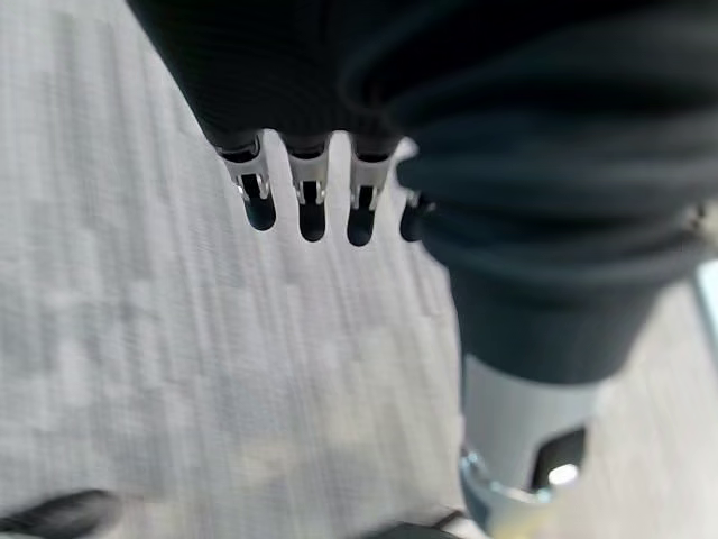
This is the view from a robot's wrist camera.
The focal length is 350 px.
The estimated depth of the point at (565, 412) from the camera is 8.3 centimeters.
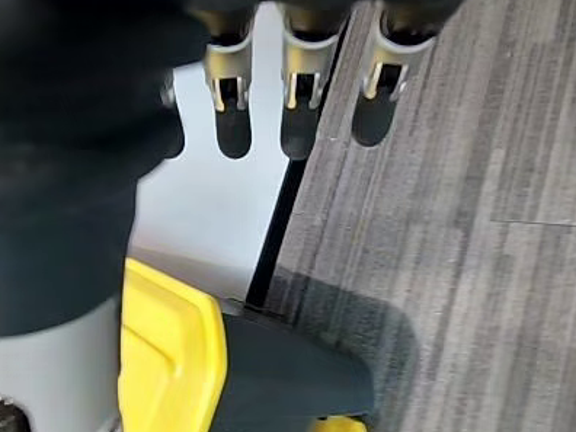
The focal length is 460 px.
The estimated depth of the point at (309, 124) from the camera is 17.9 centimeters.
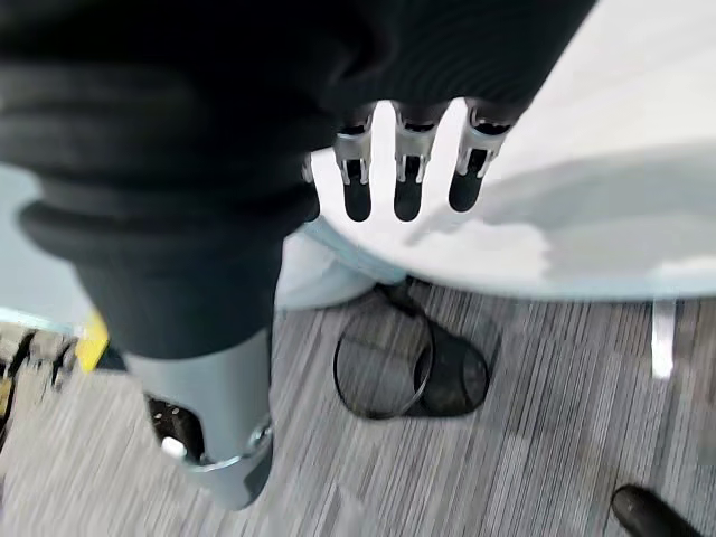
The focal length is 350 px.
The estimated depth of the point at (189, 501) from the camera is 112.4 centimeters.
